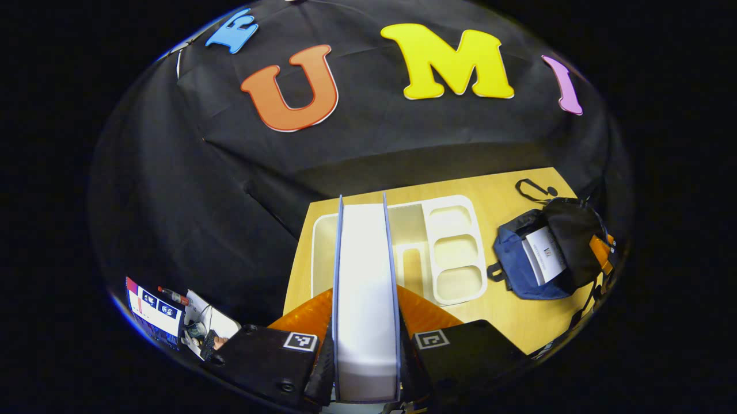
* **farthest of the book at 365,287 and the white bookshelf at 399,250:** white bookshelf
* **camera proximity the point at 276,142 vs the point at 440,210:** point at 440,210
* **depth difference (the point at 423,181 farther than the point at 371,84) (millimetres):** 262
